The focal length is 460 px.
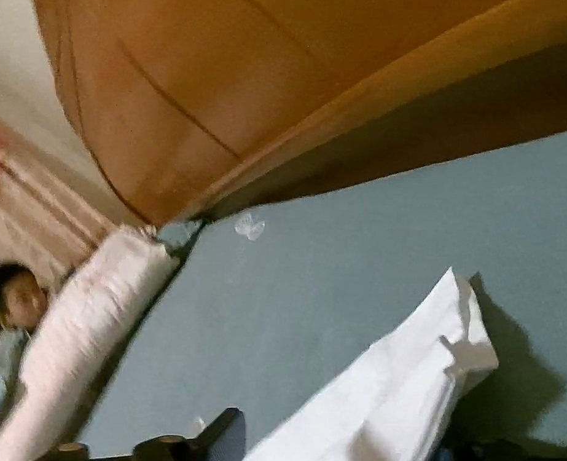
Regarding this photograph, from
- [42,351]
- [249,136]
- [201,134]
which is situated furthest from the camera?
[42,351]

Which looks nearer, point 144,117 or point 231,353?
point 231,353

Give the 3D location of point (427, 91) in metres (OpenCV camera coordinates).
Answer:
(0.072, -0.074, 0.223)

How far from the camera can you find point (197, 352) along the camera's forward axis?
0.411 m

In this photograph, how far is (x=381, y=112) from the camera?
0.261 meters

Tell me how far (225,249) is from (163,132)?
0.200m

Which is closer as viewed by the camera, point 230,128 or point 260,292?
point 260,292

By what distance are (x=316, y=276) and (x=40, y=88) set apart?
6.514ft

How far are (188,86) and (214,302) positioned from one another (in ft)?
0.739

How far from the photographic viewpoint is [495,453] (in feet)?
0.260

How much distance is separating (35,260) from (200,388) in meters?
2.219

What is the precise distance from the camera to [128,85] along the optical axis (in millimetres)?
593

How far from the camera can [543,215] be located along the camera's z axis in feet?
0.522

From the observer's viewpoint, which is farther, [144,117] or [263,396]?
[144,117]

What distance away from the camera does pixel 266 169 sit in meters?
0.448

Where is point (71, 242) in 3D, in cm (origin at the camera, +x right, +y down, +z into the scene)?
(-109.8, 2.3, 219.4)

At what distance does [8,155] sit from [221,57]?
2239mm

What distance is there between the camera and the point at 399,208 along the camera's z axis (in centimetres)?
26.2

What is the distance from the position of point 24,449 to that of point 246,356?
73.6cm

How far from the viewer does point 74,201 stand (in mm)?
2178

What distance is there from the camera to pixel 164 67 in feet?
1.493

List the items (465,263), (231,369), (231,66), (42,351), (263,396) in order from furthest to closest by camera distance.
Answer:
(42,351) → (231,66) → (231,369) → (263,396) → (465,263)

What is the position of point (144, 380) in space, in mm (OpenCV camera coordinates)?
(-178, 182, 535)
